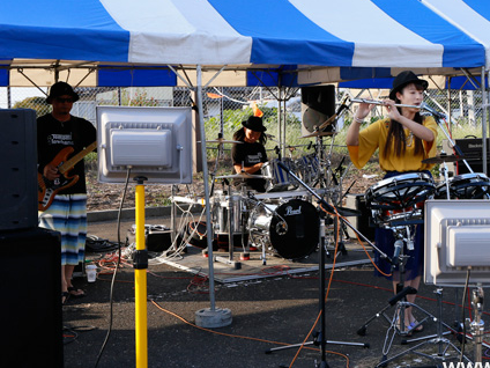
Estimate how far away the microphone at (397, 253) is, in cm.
446.9
